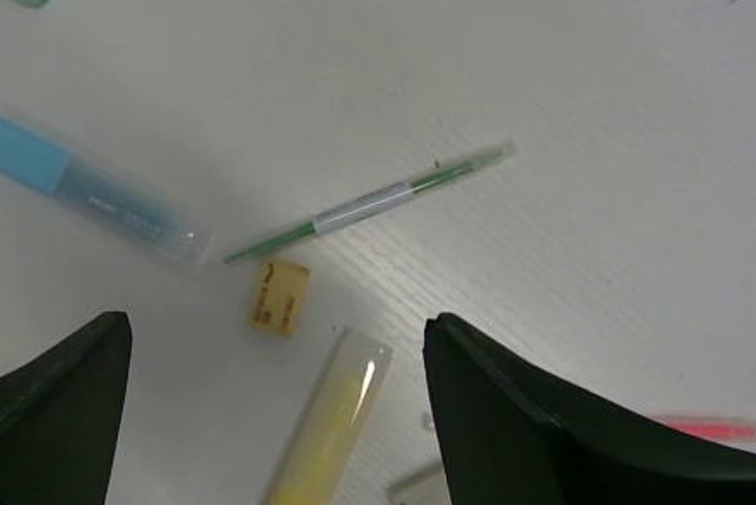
Query: Suppose the frame gets spun around a half turn. Would the small yellow eraser-like block @ x=281, y=291 then be to the right or left of the thin green pen @ x=395, y=196?
(A) right
(B) left
Result: A
Query: If I crop a thin strip at a time from the left side, which of the thin green pen @ x=395, y=196 or the blue marker @ x=33, y=161 stays in the picture longer?
(A) the thin green pen
(B) the blue marker
Result: A
Query: If the small yellow eraser-like block @ x=281, y=291 tows the blue marker @ x=33, y=161 behind it, which way is the pair heading in the image, left or right?
(A) right
(B) left
Result: A
